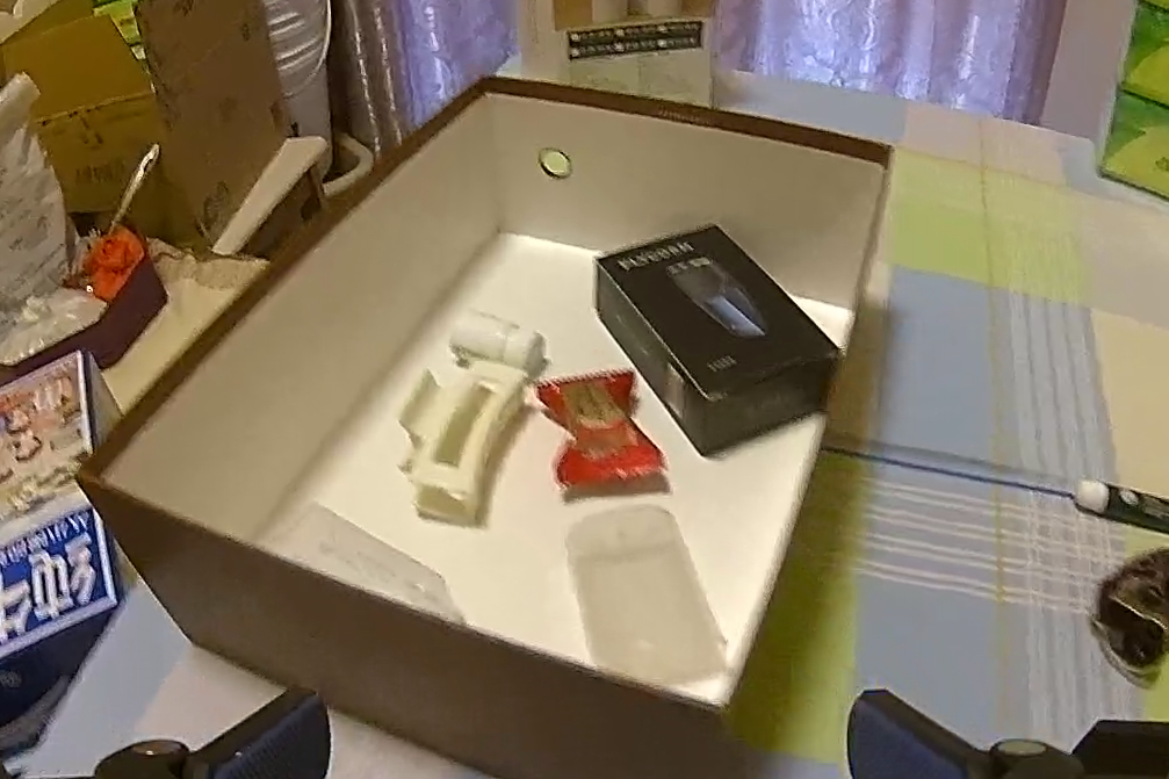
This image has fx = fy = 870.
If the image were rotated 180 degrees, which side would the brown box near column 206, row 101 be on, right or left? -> right
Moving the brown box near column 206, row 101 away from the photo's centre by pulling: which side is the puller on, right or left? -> left
